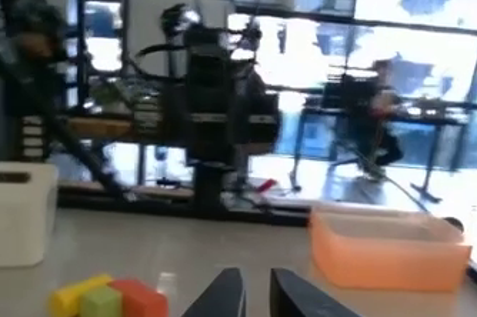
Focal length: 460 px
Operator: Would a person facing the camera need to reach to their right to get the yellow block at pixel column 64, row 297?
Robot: Yes
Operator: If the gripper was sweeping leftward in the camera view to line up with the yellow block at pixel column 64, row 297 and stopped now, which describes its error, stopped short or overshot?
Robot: Stopped short
